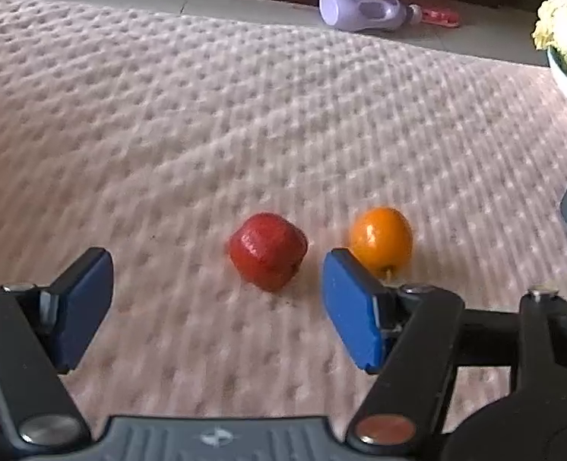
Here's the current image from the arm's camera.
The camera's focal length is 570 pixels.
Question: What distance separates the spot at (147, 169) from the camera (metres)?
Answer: around 0.316 meters

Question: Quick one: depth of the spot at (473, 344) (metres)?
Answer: around 0.100 meters

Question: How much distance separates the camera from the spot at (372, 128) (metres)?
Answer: around 0.387 meters

